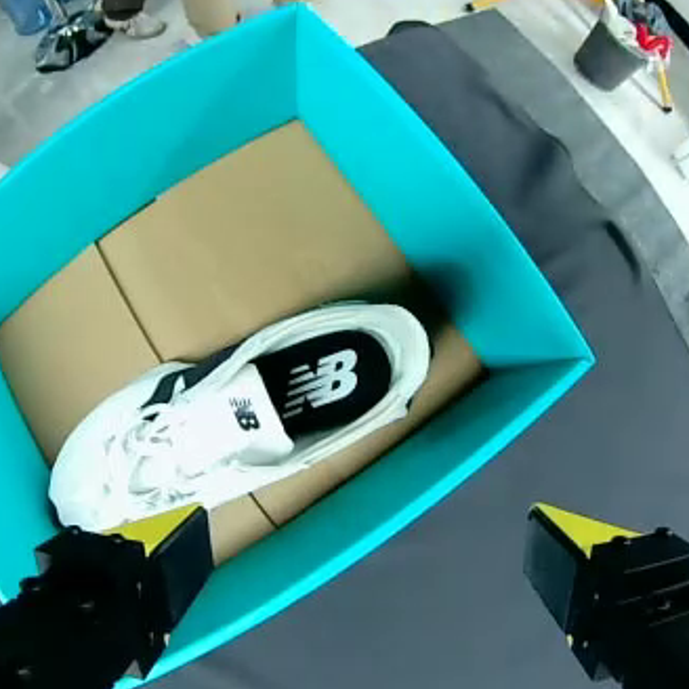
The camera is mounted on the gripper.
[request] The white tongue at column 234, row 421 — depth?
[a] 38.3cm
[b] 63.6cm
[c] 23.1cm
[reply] c
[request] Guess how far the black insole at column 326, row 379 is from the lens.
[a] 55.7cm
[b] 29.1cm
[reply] b
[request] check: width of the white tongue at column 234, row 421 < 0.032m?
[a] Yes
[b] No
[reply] b
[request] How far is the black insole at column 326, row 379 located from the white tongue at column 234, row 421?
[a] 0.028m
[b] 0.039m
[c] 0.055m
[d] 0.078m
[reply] d
